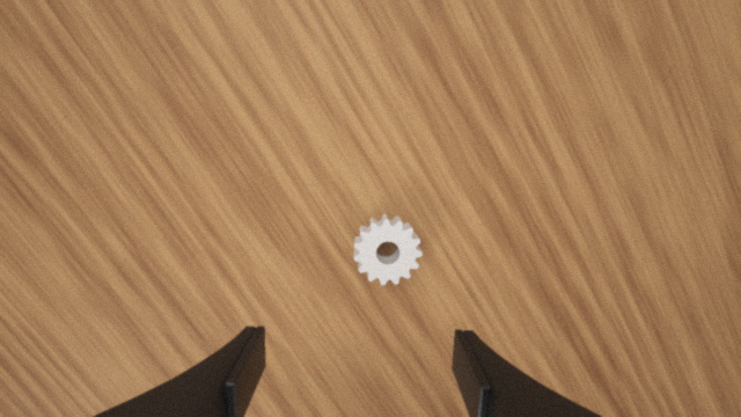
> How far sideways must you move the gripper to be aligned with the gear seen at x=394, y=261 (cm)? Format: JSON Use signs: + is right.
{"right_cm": 1.7}
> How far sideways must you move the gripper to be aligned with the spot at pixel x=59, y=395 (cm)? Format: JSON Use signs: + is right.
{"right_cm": -17.4}
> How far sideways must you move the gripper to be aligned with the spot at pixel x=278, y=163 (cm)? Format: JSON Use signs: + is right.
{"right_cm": -4.3}
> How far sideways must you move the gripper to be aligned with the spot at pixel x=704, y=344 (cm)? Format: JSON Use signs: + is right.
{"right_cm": 20.5}
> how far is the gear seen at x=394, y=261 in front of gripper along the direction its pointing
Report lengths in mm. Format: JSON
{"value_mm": 73}
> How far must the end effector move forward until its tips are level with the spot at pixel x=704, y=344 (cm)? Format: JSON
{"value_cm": 8.7}
